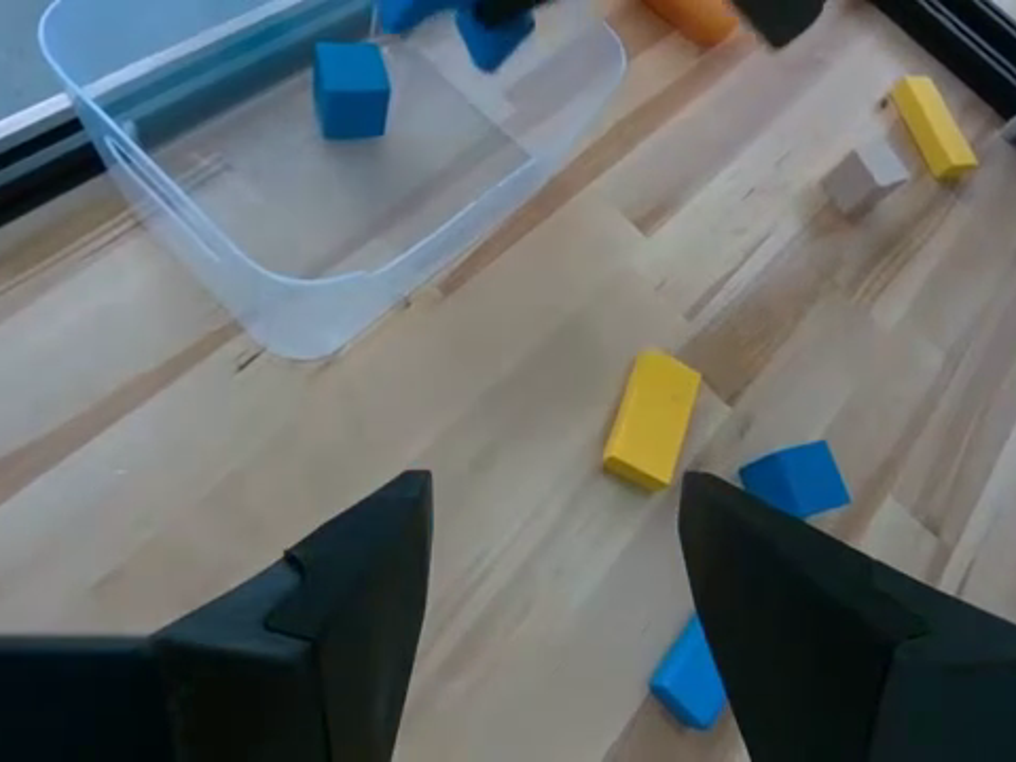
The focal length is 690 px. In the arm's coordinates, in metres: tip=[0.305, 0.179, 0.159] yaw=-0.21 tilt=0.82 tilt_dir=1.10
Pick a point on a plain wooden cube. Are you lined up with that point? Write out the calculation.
Plain wooden cube: pixel (871, 172)
Where the gripper would land if it went straight down: (414, 622)
Offset right in the image: about 0.243 m
Offset up in the image: about 0.249 m
Image right, in the arm's axes = (cos(yaw), sin(yaw)) = (cos(-0.21), sin(-0.21)) = (0.978, -0.208)
Image up, in the arm's axes = (-sin(yaw), cos(yaw)) = (0.208, 0.978)
Move = offset right * image right + offset up * image up = 0.243 * (0.978, -0.208) + 0.249 * (0.208, 0.978) = (0.289, 0.193) m
New position = tip + move = (0.305, 0.179) + (0.289, 0.193) = (0.594, 0.372) m
Length of the move = sqrt(0.289^2 + 0.193^2) = 0.348 m
Lined up (within 0.02 m)? 0.348 >= 0.02, so no
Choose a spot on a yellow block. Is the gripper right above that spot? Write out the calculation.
Yellow block: pixel (650, 426)
Where the gripper would land if it went straight down: (414, 622)
Offset right in the image: about 0.098 m
Offset up in the image: about 0.084 m
Image right, in the arm's axes = (cos(yaw), sin(yaw)) = (cos(-0.21), sin(-0.21)) = (0.978, -0.208)
Image up, in the arm's axes = (-sin(yaw), cos(yaw)) = (0.208, 0.978)
Move = offset right * image right + offset up * image up = 0.098 * (0.978, -0.208) + 0.084 * (0.208, 0.978) = (0.113, 0.062) m
New position = tip + move = (0.305, 0.179) + (0.113, 0.062) = (0.418, 0.241) m
Length of the move = sqrt(0.113^2 + 0.062^2) = 0.129 m
Lined up (within 0.02 m)? 0.129 >= 0.02, so no
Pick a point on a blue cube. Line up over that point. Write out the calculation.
Blue cube: pixel (348, 62)
Where the gripper would land if it went straight down: (414, 622)
Offset right in the image: about -0.051 m
Offset up in the image: about 0.234 m
Image right, in the arm's axes = (cos(yaw), sin(yaw)) = (cos(-0.21), sin(-0.21)) = (0.978, -0.208)
Image up, in the arm's axes = (-sin(yaw), cos(yaw)) = (0.208, 0.978)
Move = offset right * image right + offset up * image up = -0.051 * (0.978, -0.208) + 0.234 * (0.208, 0.978) = (-0.001, 0.239) m
New position = tip + move = (0.305, 0.179) + (-0.001, 0.239) = (0.304, 0.418) m
Length of the move = sqrt((-0.001)^2 + 0.239^2) = 0.239 m
Lined up before the move (within 0.02 m)? 0.239 >= 0.02, so no
